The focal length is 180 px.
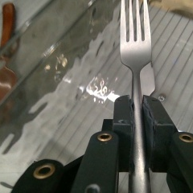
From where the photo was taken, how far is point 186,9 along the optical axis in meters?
0.201

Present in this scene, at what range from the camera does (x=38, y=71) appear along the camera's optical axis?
0.123 m

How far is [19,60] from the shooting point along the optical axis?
145mm

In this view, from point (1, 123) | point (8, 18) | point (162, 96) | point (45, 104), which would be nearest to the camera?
point (1, 123)

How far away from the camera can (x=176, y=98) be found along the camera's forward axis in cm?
16.5

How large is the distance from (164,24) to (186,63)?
0.061m

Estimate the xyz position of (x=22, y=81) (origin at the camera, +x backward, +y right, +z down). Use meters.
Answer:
(-0.116, -0.046, -0.009)

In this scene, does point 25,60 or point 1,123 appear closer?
point 1,123

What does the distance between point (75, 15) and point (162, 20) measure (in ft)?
0.358

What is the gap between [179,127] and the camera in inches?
6.07

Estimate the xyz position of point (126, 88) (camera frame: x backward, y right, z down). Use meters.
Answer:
(-0.180, 0.032, -0.008)

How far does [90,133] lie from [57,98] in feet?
0.149

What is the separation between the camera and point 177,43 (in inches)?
7.47

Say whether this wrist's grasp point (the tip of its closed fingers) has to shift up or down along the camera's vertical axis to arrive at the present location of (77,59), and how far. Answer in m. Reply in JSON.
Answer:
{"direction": "up", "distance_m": 0.039}

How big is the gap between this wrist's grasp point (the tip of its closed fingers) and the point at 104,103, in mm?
70

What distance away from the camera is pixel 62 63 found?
0.139 metres

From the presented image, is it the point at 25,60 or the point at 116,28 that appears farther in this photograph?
the point at 116,28

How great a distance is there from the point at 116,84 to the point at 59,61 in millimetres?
71

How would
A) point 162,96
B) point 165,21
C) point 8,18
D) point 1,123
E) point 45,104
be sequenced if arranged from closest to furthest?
1. point 1,123
2. point 45,104
3. point 162,96
4. point 165,21
5. point 8,18

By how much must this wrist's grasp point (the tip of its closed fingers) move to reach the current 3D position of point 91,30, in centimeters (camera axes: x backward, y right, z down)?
(-4.0, -2.7, -6.3)

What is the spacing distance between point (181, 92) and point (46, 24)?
138mm

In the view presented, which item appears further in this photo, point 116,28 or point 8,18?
point 8,18

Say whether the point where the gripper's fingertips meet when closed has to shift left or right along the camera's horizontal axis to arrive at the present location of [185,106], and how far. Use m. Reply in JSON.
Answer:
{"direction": "right", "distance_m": 0.063}

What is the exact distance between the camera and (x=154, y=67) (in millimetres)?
183

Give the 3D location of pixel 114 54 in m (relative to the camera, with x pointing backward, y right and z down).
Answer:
(-0.200, 0.021, -0.048)

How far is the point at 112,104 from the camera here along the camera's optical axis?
17.7cm

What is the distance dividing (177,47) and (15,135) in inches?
7.04
